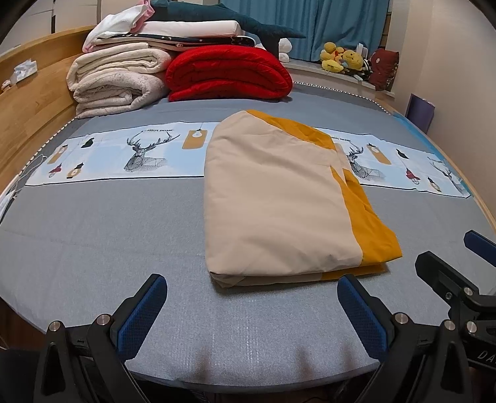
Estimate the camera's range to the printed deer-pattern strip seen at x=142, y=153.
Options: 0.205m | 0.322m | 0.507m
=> 0.507m
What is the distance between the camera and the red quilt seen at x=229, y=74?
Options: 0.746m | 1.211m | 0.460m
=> 0.746m
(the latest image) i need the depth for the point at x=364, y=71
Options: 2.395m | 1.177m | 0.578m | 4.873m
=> 1.177m
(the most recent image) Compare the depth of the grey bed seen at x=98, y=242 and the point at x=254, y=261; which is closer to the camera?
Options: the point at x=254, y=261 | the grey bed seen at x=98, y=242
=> the point at x=254, y=261
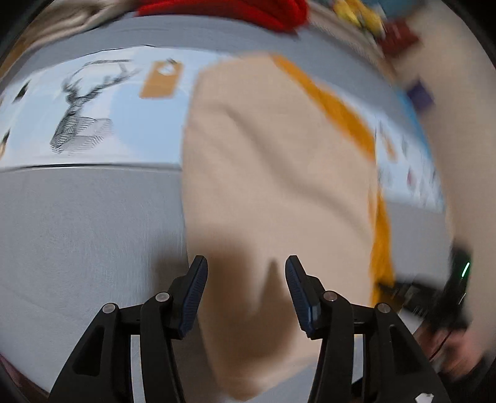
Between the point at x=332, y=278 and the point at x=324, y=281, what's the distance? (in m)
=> 0.012m.
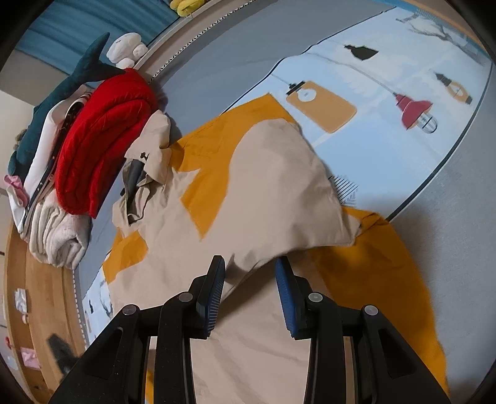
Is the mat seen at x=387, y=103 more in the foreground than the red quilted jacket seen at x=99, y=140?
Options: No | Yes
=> Yes
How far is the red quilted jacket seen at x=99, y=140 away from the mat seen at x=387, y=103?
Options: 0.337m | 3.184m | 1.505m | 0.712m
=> 0.712m
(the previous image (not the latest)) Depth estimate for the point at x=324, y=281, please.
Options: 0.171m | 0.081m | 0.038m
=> 0.171m
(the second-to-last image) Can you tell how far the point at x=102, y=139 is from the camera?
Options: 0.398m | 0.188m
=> 0.188m
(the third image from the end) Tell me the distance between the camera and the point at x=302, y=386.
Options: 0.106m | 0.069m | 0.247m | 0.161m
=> 0.161m
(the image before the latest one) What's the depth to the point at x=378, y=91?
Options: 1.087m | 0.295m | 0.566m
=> 0.566m
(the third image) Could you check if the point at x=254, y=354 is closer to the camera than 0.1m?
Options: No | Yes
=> No
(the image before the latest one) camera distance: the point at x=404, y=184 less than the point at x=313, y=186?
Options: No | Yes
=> No
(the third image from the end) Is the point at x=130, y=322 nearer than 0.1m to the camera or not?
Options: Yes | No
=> Yes
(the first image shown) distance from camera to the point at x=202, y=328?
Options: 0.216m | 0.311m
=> 0.216m
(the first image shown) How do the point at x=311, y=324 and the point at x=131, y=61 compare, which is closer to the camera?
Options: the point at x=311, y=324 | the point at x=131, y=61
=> the point at x=311, y=324
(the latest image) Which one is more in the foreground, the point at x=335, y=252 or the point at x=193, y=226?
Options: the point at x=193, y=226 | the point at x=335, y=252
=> the point at x=335, y=252
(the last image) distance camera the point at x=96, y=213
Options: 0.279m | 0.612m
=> 0.612m
